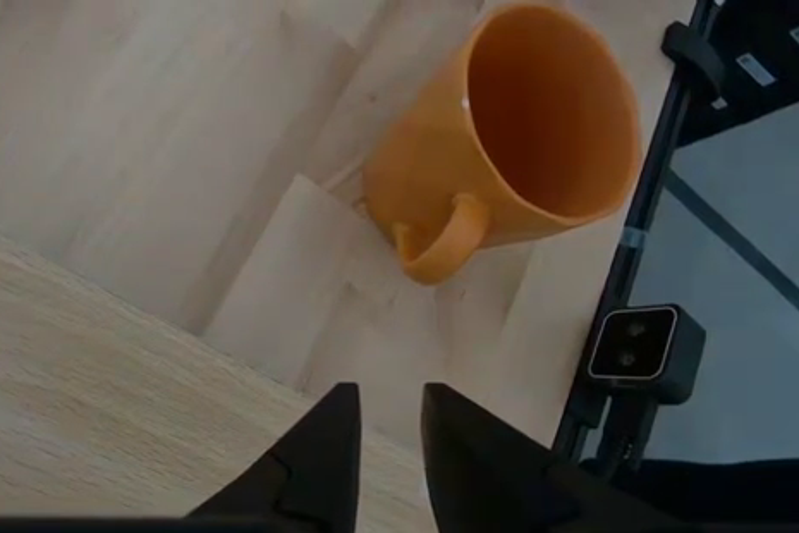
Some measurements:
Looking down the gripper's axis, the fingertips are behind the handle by 4 inches.
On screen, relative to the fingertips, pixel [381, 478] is lower.
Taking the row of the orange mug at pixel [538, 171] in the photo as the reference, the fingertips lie below it.
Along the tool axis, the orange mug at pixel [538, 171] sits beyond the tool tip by 7 inches.
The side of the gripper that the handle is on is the right.
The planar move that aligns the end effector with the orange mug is 3 inches right and 1 inch up.
